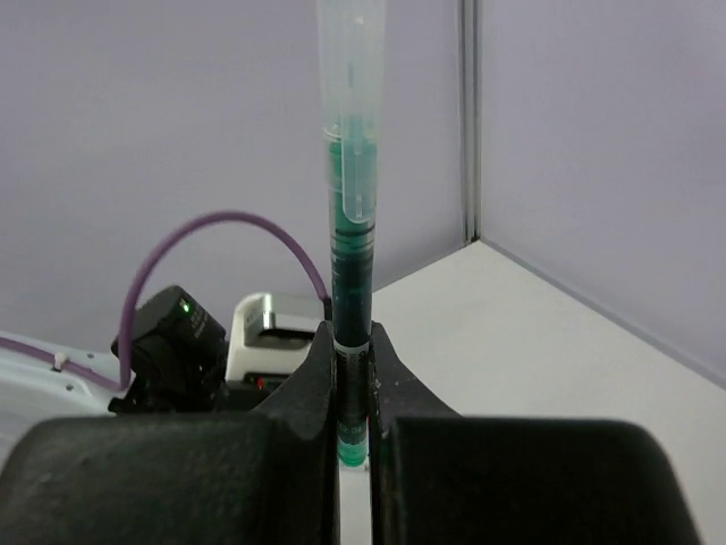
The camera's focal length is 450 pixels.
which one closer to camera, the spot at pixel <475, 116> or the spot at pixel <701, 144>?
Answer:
the spot at pixel <701, 144>
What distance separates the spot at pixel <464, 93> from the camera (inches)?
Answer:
33.9 inches
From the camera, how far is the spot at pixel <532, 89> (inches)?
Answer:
29.1 inches
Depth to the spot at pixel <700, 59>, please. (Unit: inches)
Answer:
20.3 inches
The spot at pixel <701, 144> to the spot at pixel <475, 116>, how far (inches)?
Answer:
16.4 inches
